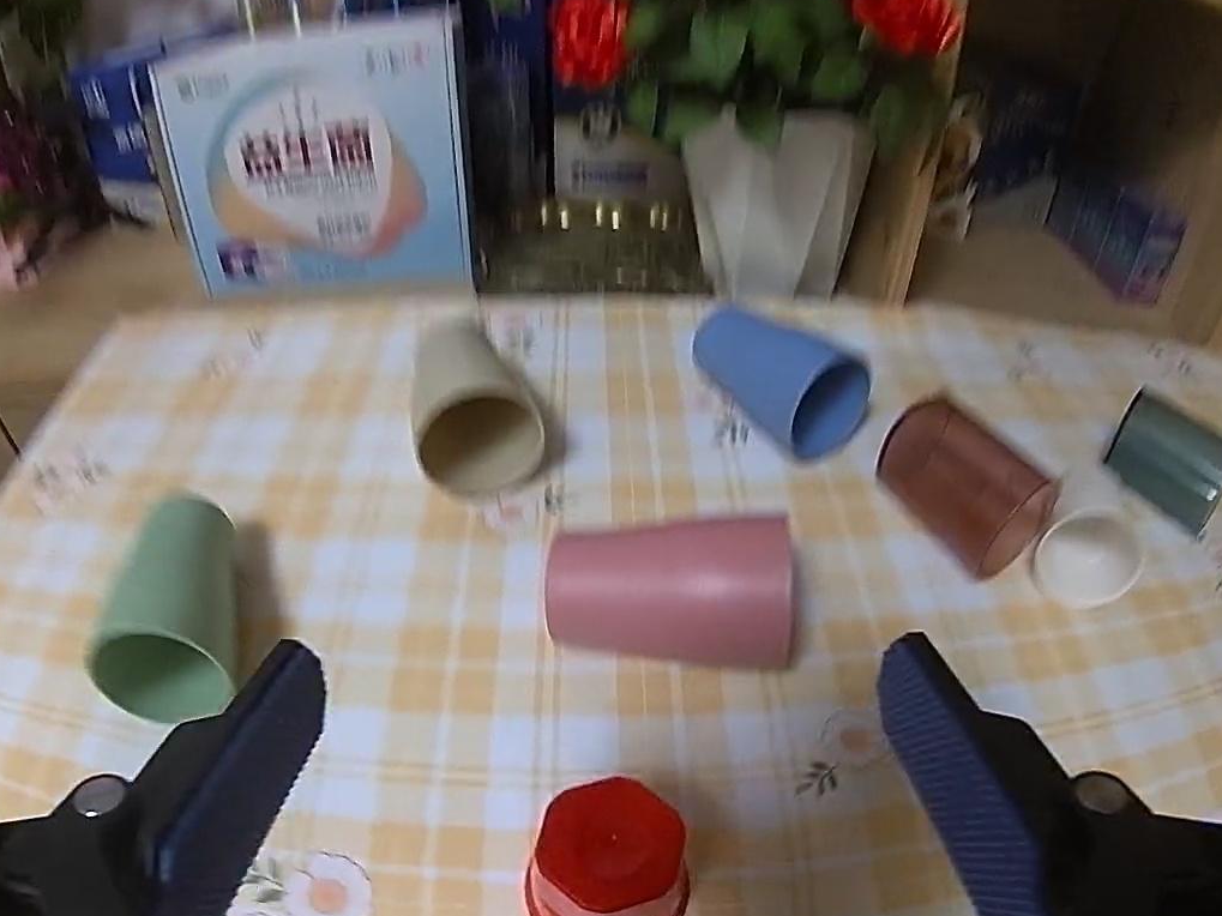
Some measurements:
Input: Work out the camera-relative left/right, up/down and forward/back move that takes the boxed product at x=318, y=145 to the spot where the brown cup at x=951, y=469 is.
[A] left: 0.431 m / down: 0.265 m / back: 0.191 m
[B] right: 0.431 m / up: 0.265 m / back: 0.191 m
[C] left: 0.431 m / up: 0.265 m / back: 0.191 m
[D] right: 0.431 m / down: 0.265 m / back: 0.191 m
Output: [D] right: 0.431 m / down: 0.265 m / back: 0.191 m
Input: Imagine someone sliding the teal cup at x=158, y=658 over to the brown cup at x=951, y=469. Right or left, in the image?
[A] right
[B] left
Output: [A] right
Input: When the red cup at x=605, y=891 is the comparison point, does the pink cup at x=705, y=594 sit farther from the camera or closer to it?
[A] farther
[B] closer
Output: [A] farther
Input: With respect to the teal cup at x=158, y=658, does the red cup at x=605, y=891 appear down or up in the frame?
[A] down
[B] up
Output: [A] down
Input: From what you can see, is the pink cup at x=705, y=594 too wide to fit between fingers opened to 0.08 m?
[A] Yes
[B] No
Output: [B] No
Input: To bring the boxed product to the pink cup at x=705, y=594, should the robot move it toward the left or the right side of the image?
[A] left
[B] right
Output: [B] right
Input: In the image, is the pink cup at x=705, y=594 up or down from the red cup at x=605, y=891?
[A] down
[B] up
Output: [B] up
